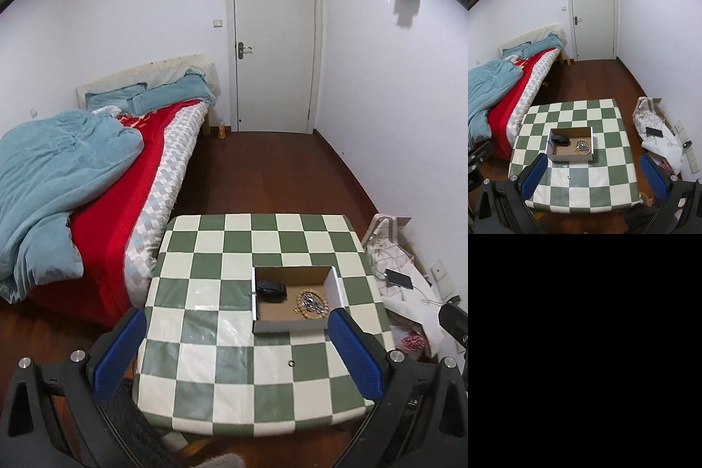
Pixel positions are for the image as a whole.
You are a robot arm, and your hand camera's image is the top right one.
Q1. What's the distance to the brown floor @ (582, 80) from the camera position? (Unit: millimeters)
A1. Approx. 1674 millimeters

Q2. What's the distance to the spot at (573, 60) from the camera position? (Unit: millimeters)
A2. Approx. 2274 millimeters

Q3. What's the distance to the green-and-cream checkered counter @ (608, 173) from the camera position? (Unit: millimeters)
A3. Approx. 383 millimeters

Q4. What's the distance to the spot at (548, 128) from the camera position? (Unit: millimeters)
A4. Approx. 557 millimeters

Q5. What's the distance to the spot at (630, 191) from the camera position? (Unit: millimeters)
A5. Approx. 321 millimeters

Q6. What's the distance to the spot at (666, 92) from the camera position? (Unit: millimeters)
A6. Approx. 802 millimeters

